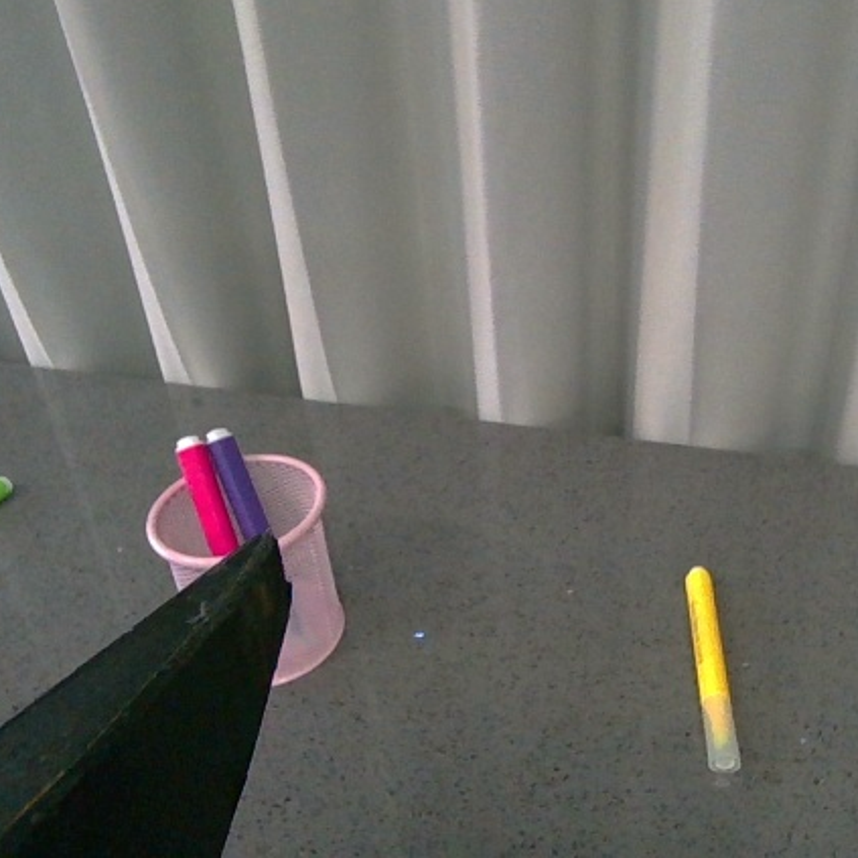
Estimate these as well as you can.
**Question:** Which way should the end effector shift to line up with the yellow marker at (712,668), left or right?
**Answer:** right

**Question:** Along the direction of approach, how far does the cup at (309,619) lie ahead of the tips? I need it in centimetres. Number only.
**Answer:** 23.5

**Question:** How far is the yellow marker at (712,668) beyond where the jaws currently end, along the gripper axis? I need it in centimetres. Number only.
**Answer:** 22.0

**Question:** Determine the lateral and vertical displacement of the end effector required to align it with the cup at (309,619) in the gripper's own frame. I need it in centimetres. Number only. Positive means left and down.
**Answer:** 13.2, 25.9

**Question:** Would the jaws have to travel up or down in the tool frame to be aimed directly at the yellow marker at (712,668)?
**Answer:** down

